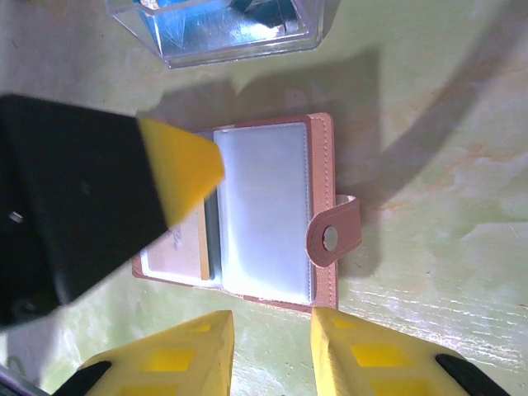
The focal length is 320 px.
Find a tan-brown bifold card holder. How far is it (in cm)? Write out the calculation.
Position in the image: (266, 239)
Edge pixels: (237, 295), (274, 120)
Span in the image = sqrt((274 - 237)^2 + (295 - 120)^2) = 179 px
Actual span: about 10.4 cm
Distance from the camera = focal length * actual span / span in the image = 320 * 10.4 / 179 = 18.6 cm
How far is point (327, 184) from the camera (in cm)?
15.7
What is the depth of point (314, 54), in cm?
16.5
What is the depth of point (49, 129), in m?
0.084
